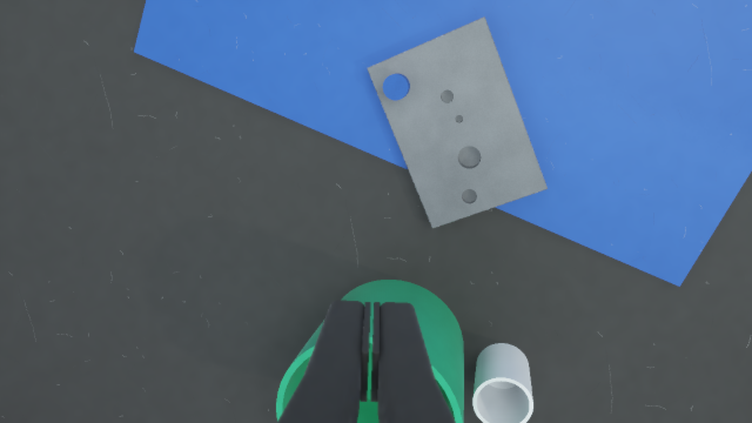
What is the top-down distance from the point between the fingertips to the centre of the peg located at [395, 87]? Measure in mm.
47 millimetres

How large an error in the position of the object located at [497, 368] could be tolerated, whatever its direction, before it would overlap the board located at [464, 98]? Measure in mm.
96 millimetres

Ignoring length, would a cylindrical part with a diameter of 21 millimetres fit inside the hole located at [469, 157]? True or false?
false

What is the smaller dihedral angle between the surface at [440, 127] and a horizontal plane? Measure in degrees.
0 deg

